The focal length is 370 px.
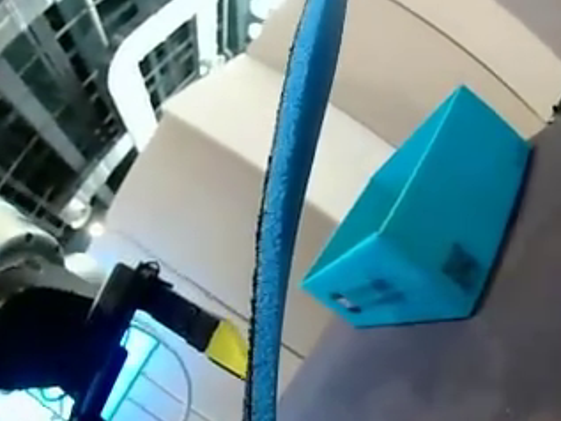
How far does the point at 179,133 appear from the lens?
5.907ft

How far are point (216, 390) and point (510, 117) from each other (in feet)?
7.72

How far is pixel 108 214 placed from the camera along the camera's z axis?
190.7 centimetres

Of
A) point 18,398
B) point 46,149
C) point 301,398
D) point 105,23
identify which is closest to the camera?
point 301,398

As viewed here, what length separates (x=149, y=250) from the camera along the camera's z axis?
6.277ft

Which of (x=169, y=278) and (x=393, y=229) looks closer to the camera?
(x=393, y=229)

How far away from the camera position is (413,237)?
0.37 metres

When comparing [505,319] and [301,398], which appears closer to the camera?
[505,319]

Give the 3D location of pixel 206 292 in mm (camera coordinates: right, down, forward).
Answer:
(-392, 427, 1901)

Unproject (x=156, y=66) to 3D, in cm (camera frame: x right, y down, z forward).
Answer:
(-198.5, -251.9, 571.5)

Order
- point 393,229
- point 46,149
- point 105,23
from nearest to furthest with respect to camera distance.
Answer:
point 393,229 → point 105,23 → point 46,149

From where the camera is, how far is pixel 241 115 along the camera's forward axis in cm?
189.1

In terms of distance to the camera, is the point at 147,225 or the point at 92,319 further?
the point at 147,225

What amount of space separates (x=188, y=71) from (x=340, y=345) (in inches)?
256.36

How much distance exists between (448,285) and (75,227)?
7147mm

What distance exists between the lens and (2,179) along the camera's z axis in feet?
15.11

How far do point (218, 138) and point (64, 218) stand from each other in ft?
18.10

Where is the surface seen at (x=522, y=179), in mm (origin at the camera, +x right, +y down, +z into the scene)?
(334, -64, 443)

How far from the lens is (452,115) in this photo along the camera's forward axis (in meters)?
0.45

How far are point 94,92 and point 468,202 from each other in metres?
6.23

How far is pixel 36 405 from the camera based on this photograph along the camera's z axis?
139.5 cm

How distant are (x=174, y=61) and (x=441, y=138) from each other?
20.972 feet

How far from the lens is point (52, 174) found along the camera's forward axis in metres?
5.67
